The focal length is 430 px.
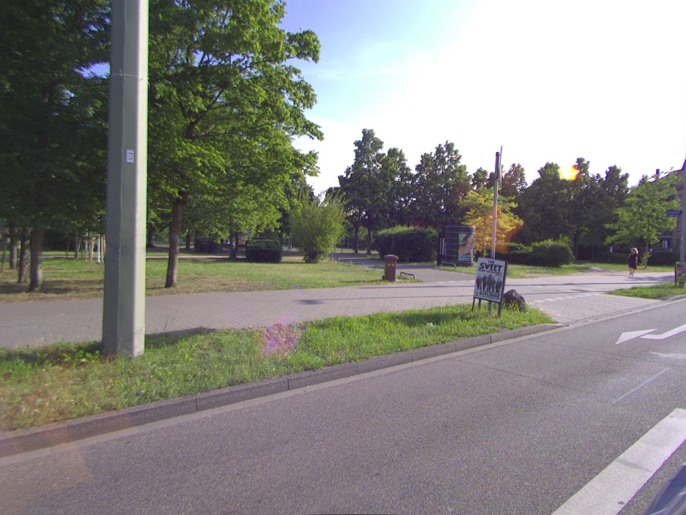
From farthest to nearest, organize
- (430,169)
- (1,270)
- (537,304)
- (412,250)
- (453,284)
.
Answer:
(430,169), (412,250), (1,270), (453,284), (537,304)

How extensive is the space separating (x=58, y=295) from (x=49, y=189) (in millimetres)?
2169

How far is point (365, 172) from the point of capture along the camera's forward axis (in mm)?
47210

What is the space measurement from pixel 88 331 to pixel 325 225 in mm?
22831

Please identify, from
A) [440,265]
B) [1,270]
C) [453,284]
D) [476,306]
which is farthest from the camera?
[440,265]

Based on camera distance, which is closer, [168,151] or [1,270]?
[168,151]

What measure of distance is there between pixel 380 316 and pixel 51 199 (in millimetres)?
7113

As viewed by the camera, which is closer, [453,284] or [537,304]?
[537,304]

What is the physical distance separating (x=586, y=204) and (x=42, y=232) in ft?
199

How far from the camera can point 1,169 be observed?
9.06m

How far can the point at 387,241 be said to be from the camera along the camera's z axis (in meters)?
36.2

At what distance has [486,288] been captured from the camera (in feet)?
29.7

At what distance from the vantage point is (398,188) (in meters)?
48.8

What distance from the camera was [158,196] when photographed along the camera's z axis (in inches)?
455

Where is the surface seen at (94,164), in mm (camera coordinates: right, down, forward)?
(-8597, -3104, 14958)

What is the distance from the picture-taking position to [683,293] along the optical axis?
1487 centimetres

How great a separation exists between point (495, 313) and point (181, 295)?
680 cm

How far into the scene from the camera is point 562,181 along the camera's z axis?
5162 centimetres

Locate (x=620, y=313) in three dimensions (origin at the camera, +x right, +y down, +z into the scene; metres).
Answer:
(7.12, 1.38, 10.75)

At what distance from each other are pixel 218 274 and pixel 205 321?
31.4ft

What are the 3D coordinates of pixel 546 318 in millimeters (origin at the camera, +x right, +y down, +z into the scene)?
(4421, 1264, 9124)

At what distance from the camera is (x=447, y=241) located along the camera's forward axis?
27.8 meters

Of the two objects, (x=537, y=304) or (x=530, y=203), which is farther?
(x=530, y=203)
